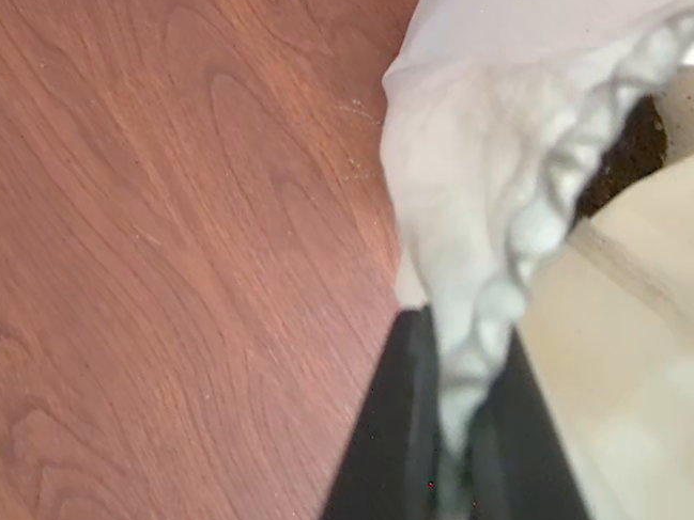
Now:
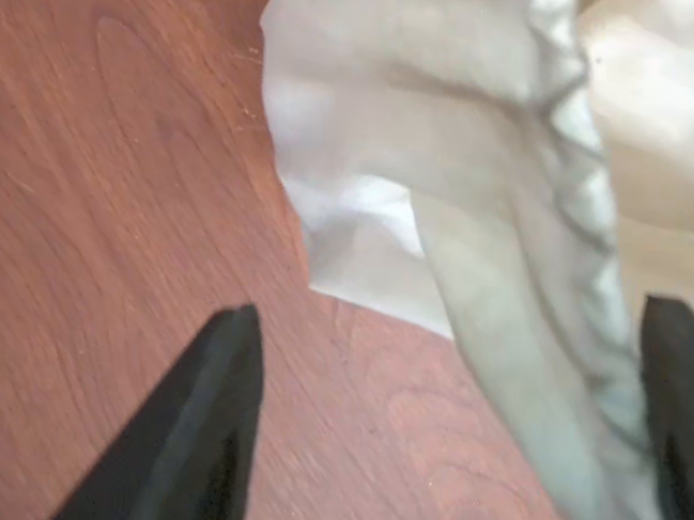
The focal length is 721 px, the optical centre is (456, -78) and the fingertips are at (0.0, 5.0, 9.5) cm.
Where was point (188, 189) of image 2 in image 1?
[300, 237]
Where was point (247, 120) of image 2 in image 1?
[353, 169]
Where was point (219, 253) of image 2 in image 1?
[332, 299]
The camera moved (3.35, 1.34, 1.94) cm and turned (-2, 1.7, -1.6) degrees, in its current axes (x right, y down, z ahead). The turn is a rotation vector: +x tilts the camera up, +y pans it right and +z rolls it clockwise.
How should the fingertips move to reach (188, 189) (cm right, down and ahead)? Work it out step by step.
Same point in image 1: (300, 237)
Lens distortion: small
With the camera's turn undone = (300, 237) rotated by (2, -1.7, 1.6) degrees = (272, 205)
Shift in x = 272 - 188 = 84 px
Pixels from centre = 272 - 456 = -184 px
Depth = (focal length * move right - pixels from centre * move ahead) / shift = (721 * 3.35 - (-184) * 1.94) / 84 = (2415.35 - (-356.96)) / 84 = 2772.31 / 84 = 33.0 cm
Right of the camera: about -12.3 cm
Down from the camera: about 11.5 cm
From the fingertips = (right, down, depth) - fingertips = (-12.3, 11.5, 33.0) - (0.0, 5.0, 9.5) = (-12.3, 6.5, 23.5) cm
Would closing now pinch that exact spot? no
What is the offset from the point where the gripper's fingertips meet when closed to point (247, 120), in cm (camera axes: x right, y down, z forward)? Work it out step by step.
Same point in image 1: (353, 169)
Lens distortion: small
With the camera's turn undone = (353, 169) rotated by (2, -1.7, 1.6) degrees = (326, 139)
Shift in x = 326 - 247 = 79 px
Pixels from centre = 326 - 456 = -130 px
Depth = (focal length * move right - pixels from centre * move ahead) / shift = (721 * 3.35 - (-130) * 1.94) / 79 = (2415.35 - (-252.2)) / 79 = 2667.55 / 79 = 33.8 cm
Right of the camera: about -9.8 cm
Down from the camera: about 8.7 cm
From the fingertips = (right, down, depth) - fingertips = (-9.8, 8.7, 33.8) - (0.0, 5.0, 9.5) = (-9.8, 3.7, 24.3) cm
Would closing now pinch that exact spot? no
